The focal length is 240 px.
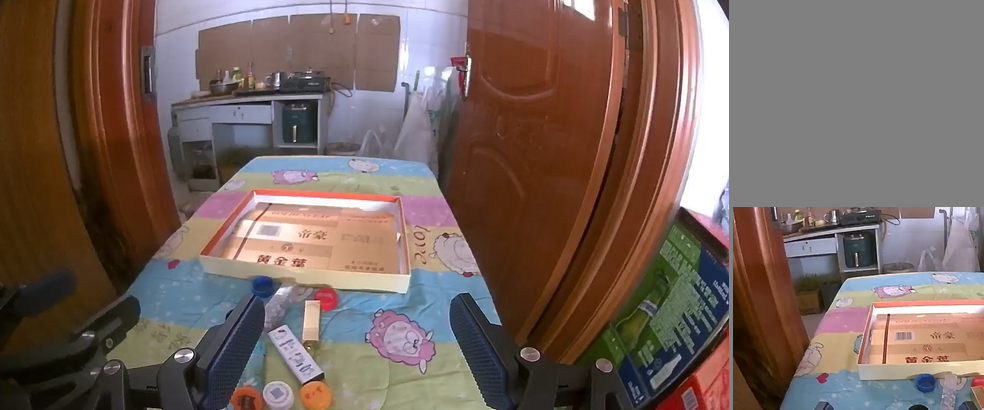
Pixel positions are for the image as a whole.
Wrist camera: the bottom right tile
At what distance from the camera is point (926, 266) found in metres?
1.51

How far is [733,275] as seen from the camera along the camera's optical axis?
305 millimetres

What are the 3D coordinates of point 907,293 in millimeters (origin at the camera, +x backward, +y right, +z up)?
(-675, 142, 46)

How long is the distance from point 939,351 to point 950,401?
0.13 metres

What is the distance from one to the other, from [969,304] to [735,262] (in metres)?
0.49

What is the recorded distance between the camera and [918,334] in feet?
1.49

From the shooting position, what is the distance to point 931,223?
6.963 feet

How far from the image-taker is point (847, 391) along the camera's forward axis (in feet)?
1.15

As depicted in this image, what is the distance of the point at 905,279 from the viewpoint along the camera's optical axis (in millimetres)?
789

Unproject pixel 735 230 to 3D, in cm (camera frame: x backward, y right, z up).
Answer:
(-29.0, -17.6, 11.5)

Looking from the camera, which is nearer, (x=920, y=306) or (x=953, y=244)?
(x=920, y=306)

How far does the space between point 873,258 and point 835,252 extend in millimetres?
325

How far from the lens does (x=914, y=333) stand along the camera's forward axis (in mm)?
456

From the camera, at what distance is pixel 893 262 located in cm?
230.8

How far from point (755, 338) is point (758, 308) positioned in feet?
0.16

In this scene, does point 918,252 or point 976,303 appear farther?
point 918,252

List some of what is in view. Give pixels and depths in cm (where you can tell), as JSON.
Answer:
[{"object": "red cap", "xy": [981, 381], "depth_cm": 30.4}, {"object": "kitchen counter", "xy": [831, 231], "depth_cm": 178.5}, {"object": "shallow white box lid", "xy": [944, 368], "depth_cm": 33.5}, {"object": "blue cap", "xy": [925, 383], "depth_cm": 33.6}, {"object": "clear tube", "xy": [947, 398]}]

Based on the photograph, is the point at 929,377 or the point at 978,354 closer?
the point at 929,377
